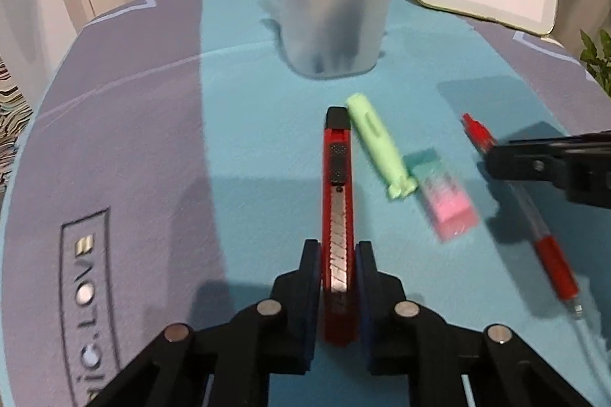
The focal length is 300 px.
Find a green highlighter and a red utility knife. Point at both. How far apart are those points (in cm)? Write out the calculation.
Green highlighter: pixel (380, 153), depth ≈ 15.0 cm
Red utility knife: pixel (337, 197), depth ≈ 13.7 cm
Offset in the image plane ≈ 3.0 cm
Depth offset = 15.0 - 13.7 = 1.3 cm
Straight-line distance = √(offset in the image plane² + depth offset²) = √(3.0² + 1.3²) = 3.3 cm
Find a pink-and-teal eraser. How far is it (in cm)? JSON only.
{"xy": [444, 197], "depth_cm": 13.7}
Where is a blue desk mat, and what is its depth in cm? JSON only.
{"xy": [142, 147], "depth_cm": 15.0}
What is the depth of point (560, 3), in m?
0.591
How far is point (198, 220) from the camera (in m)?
0.131
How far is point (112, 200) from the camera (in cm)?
13.0
